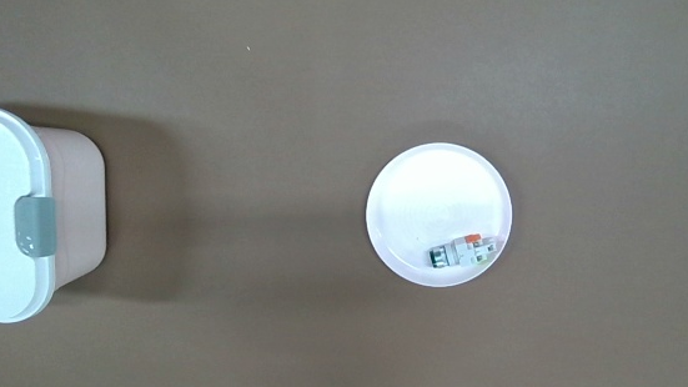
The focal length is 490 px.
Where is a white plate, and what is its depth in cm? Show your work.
Pixel: (440, 192)
Edge pixels: (388, 265), (489, 164)
Span in pixels = √((489 − 388)² + (265 − 164)²) = 143 px
Actual span ≈ 18.4 cm
Depth = focal length × actual span ÷ span in pixels = 490 × 18.4 ÷ 143 = 63.0 cm
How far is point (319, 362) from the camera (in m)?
0.69
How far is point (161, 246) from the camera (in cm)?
66.8
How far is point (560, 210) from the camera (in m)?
0.62
